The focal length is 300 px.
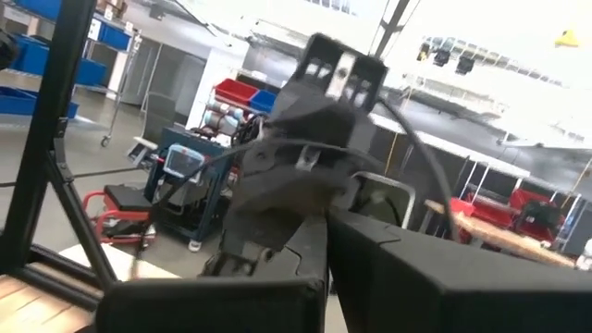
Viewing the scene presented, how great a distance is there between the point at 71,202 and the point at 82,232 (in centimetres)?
5.4

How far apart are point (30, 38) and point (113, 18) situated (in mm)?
921

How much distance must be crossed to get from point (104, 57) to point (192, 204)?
2.686 m

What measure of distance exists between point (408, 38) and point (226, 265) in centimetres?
417.5

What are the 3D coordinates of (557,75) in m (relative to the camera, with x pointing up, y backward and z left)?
(1.062, -3.373, -2.963)

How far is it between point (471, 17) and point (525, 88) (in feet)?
4.542

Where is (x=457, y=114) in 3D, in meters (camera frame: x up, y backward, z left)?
(0.801, -4.385, -2.362)

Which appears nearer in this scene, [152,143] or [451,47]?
[152,143]

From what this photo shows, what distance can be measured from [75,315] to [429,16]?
12.477 feet

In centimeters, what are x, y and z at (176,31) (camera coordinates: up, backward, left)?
(214.7, -466.7, 190.3)

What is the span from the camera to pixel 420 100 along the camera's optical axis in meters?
4.477

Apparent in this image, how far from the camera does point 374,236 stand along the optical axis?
0.067 meters

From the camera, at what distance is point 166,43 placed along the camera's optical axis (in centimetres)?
467.3

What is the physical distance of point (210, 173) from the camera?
2471mm

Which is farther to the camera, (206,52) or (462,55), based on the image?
(206,52)

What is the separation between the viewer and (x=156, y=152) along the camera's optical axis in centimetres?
240.6

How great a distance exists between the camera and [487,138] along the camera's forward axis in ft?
14.308

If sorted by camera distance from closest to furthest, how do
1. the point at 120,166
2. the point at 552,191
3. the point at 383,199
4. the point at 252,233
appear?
the point at 252,233, the point at 383,199, the point at 120,166, the point at 552,191

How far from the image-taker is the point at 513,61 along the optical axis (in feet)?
11.301

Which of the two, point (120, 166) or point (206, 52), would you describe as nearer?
point (120, 166)

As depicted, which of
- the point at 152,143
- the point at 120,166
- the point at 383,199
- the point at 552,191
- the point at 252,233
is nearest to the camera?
the point at 252,233

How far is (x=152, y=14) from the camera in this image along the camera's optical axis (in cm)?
462.6

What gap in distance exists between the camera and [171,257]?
7.233ft
